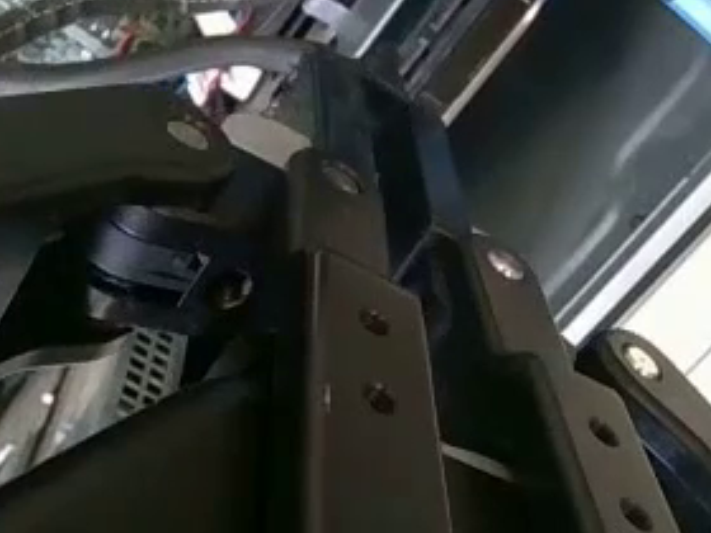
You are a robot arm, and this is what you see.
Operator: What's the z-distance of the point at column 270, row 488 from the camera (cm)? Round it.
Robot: 8
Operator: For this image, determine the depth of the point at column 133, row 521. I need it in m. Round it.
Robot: 0.07
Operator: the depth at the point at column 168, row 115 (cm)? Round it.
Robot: 11
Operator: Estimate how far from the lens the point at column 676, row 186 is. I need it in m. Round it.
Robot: 0.21
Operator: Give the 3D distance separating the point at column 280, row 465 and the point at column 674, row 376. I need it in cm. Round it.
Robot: 6
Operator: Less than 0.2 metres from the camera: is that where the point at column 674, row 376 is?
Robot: yes
